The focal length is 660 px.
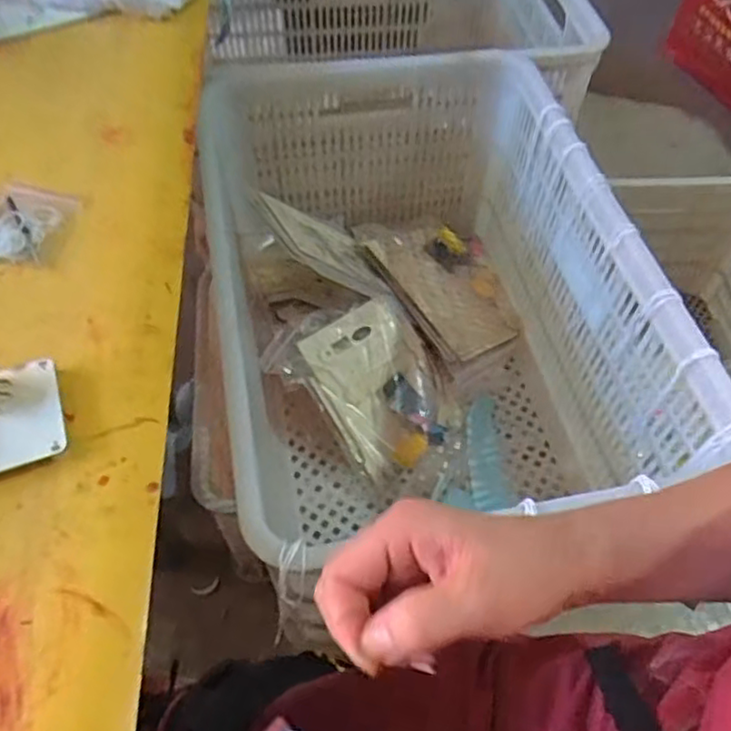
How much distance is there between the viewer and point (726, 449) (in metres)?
0.54

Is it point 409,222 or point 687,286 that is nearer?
point 409,222

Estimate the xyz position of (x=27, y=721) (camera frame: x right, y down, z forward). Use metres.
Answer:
(-0.167, 0.176, 0.331)

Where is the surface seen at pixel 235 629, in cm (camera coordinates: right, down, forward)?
(-20.7, 42.2, 105.6)

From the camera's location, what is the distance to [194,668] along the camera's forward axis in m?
0.99

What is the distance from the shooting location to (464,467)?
841 millimetres

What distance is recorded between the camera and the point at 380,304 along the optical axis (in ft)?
2.76

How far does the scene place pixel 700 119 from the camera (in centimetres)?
183.9

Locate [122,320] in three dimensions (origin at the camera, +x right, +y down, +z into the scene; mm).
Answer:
(-175, -33, 479)

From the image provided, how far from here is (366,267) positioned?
91.6 cm

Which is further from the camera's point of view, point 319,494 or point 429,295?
point 429,295

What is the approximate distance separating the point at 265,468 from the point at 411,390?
0.21m

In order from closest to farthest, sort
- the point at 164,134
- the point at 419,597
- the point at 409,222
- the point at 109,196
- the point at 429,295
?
the point at 419,597
the point at 109,196
the point at 164,134
the point at 429,295
the point at 409,222

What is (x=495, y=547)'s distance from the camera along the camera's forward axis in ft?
0.98

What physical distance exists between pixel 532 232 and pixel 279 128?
0.37m

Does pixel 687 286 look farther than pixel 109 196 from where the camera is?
Yes

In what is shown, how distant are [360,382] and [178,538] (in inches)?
19.08

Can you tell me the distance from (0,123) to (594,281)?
23.81 inches

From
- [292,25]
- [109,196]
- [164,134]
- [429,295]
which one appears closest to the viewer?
[109,196]

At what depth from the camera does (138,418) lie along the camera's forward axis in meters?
0.43

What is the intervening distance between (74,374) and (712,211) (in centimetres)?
117.7

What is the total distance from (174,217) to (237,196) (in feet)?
1.15

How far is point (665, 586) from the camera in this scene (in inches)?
13.25
